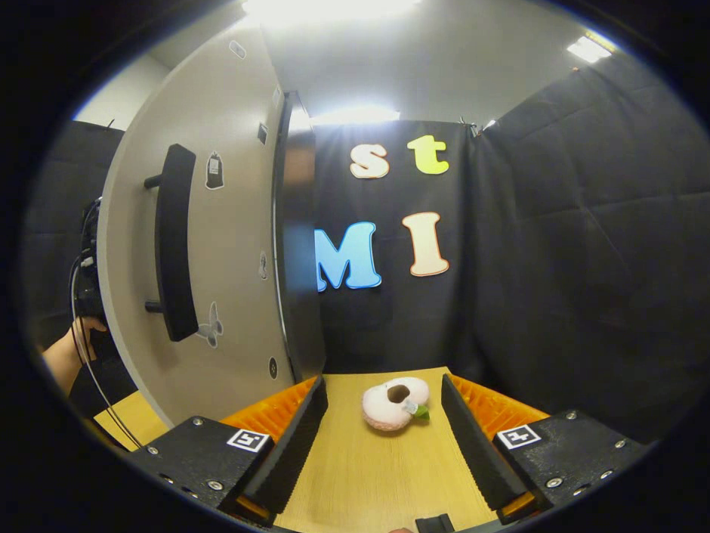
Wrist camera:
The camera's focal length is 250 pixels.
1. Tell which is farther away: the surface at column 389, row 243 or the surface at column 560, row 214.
The surface at column 389, row 243.
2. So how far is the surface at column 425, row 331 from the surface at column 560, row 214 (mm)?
743 mm.
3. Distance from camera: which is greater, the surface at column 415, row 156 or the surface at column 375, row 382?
The surface at column 415, row 156.
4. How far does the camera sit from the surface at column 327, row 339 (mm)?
983 mm.
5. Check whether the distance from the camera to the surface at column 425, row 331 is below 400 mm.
No.
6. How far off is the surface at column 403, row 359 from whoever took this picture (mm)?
958 mm.
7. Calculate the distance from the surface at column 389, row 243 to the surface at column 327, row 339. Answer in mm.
531 mm.
